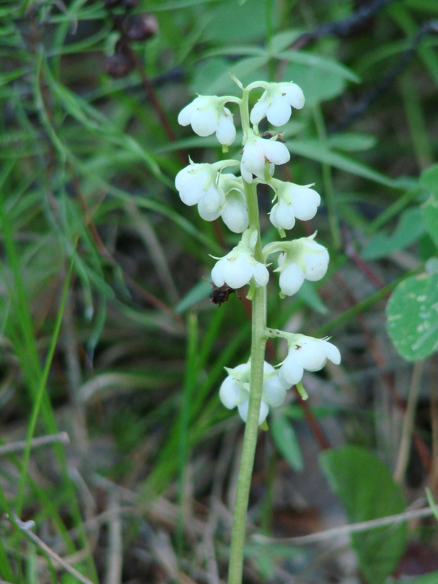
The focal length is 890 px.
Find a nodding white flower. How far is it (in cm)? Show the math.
Pixel: (242, 390)
Opposite edges: (219, 389), (285, 391)
Span in pixels = √((285 − 219)² + (391 − 389)²) = 66 px
Real span ≈ 1.2 cm
Depth = focal length × real span ÷ span in pixels = 890 × 1.2 ÷ 66 = 16.2 cm
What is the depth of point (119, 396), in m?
0.271
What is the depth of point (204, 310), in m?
0.272
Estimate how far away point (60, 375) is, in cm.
26.7
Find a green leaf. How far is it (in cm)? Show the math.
Pixel: (343, 163)
Opposite edges: (287, 140), (410, 187)
Span in pixels = √((410 − 287)² + (187 − 140)²) = 132 px
Real span ≈ 3.1 cm
Depth = focal length × real span ÷ span in pixels = 890 × 3.1 ÷ 132 = 20.9 cm
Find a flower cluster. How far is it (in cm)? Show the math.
Pixel: (243, 219)
Opposite edges: (236, 81), (282, 402)
Span in pixels = √((282 − 236)² + (402 − 81)²) = 324 px
Real span ≈ 5.3 cm
Depth = focal length × real span ÷ span in pixels = 890 × 5.3 ÷ 324 = 14.6 cm
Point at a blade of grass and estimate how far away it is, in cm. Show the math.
Pixel: (42, 387)
Opposite edges: (18, 515), (77, 239)
Span in pixels = √((77 − 18)² + (515 − 239)²) = 282 px
Real span ≈ 5.3 cm
Depth = focal length × real span ÷ span in pixels = 890 × 5.3 ÷ 282 = 16.7 cm
